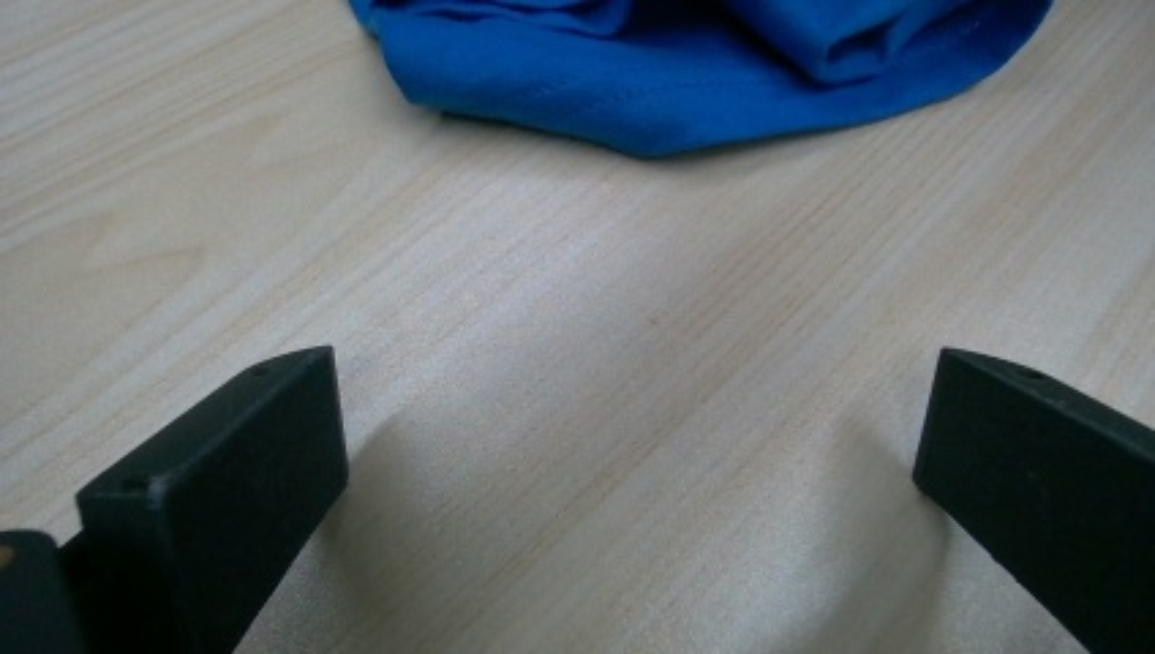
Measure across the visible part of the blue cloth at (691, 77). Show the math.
Actual size ≈ 13.0 cm
Edge pixels: (393, 77), (984, 77)
Size in pixels = 984 - 393 = 591 px
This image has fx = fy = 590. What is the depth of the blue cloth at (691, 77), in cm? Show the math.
Distance from the camera = focal length × actual size / size in pixels = 590 × 13.0 / 591 = 13.0 cm
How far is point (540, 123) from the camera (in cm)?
12.4
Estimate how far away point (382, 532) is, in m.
0.093
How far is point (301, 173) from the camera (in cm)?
12.6
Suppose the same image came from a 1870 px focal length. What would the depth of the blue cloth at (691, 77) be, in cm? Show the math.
Distance from the camera = focal length × actual size / size in pixels = 1870 × 13.0 / 591 = 41.1 cm
